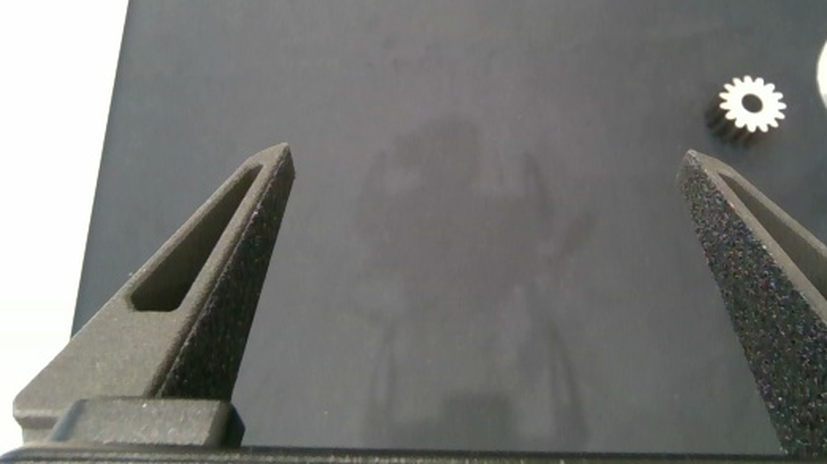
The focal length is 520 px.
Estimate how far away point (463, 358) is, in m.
0.322
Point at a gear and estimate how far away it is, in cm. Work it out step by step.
Location: (748, 113)
Opposite edges: (720, 97), (777, 125)
Size in pixels = sqrt((777 - 720)^2 + (125 - 97)^2) = 64 px
Actual size: about 4.0 cm
Depth = focal length * actual size / size in pixels = 520 * 4.0 / 64 = 32.5 cm
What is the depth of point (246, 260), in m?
0.093
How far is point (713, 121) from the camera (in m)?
0.365
